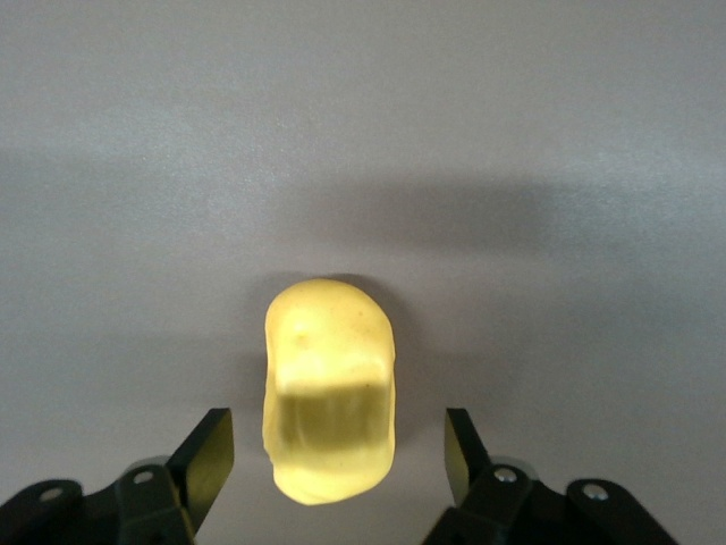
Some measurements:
Query: Along its longest axis, how long is the small oblong yellow-orange potato seen at (329, 436)? A rough figure will do. Tell me briefly.
Result: 3 in or so.
Query: Can the hand, opened 1 in, get around the small oblong yellow-orange potato seen at (329, 436)? Return a boolean.
Result: False
Query: Depth reading at the small oblong yellow-orange potato seen at (329, 436)? A rough figure will do. Tell me briefly.
Result: Around 6 in.
